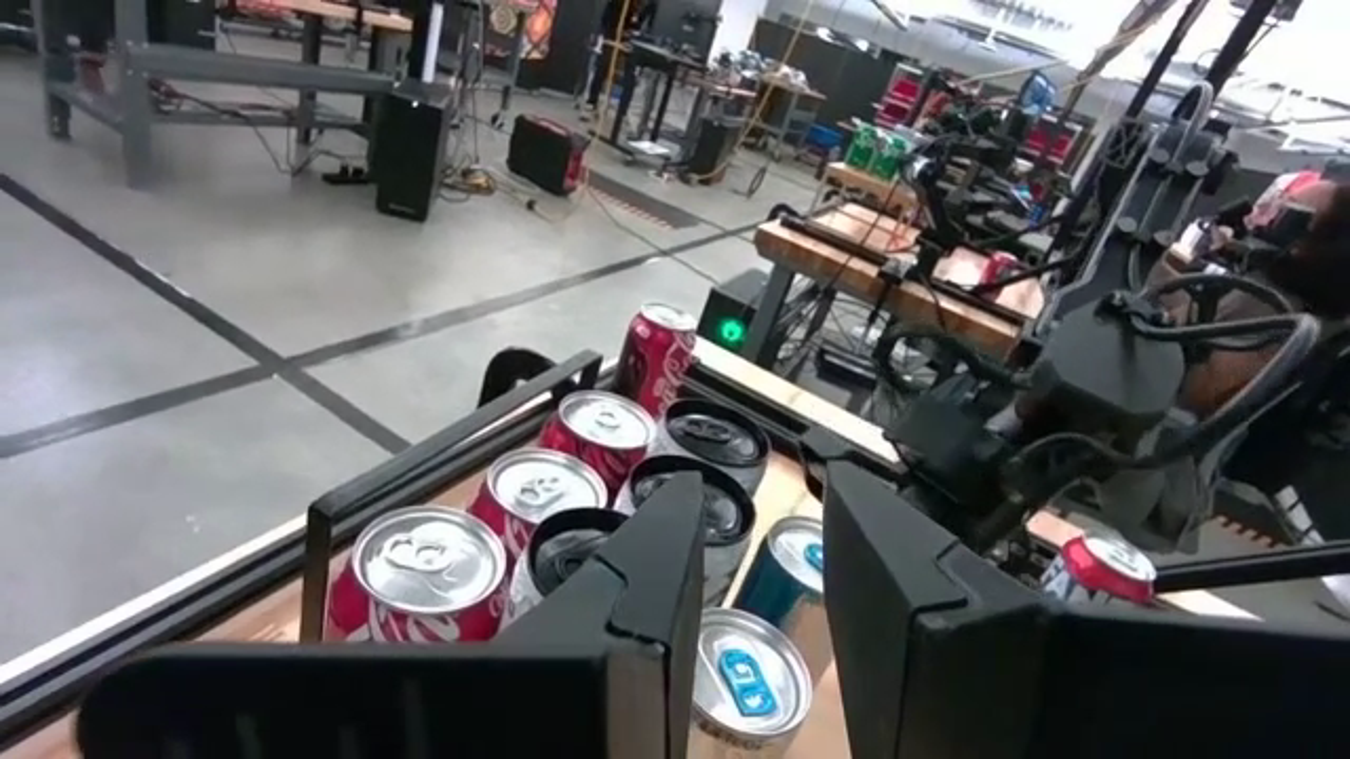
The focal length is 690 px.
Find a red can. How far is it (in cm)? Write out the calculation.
Position in the image: (663, 327)
Edge pixels: (625, 344), (687, 371)
Size in pixels = sqrt((687 - 625)**2 + (371 - 344)**2) = 68 px
True size ~ 6.5 cm
Distance from the camera = focal length * true size / size in pixels = 690 * 6.5 / 68 = 66.0 cm
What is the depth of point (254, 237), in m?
2.784
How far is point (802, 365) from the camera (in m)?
2.809
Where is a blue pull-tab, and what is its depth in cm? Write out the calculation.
Position in the image: (756, 705)
Edge pixels: (729, 649), (762, 716)
Size in pixels = sqrt((762 - 729)**2 + (716 - 649)**2) = 75 px
True size ~ 2.4 cm
Distance from the camera = focal length * true size / size in pixels = 690 * 2.4 / 75 = 22.1 cm
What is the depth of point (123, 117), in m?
2.750
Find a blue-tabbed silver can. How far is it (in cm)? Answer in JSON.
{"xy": [781, 597], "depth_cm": 29.5}
